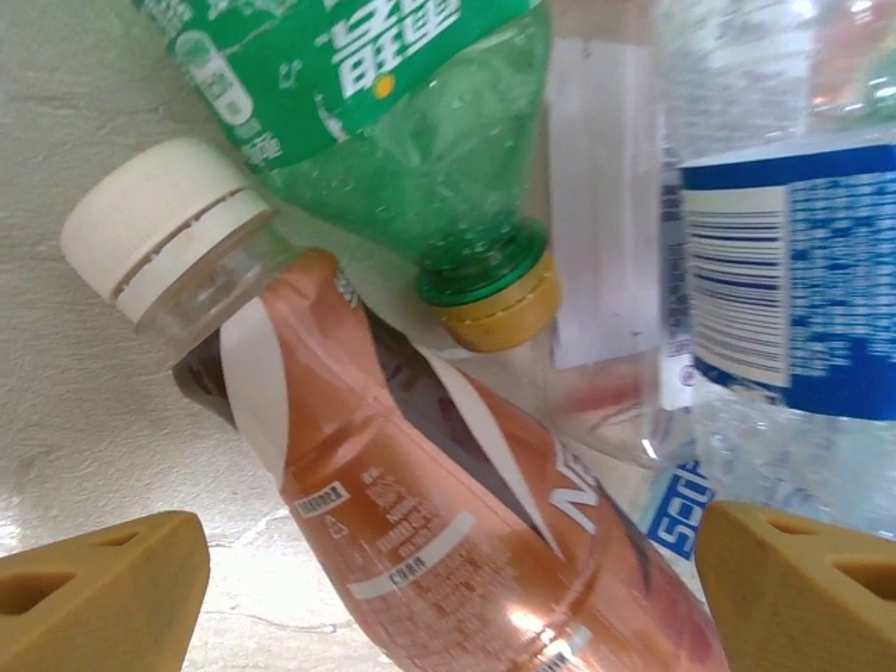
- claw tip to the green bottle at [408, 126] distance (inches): 2.7
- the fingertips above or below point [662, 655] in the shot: above
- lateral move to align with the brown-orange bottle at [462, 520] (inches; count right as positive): +0.1
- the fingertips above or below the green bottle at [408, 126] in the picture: below
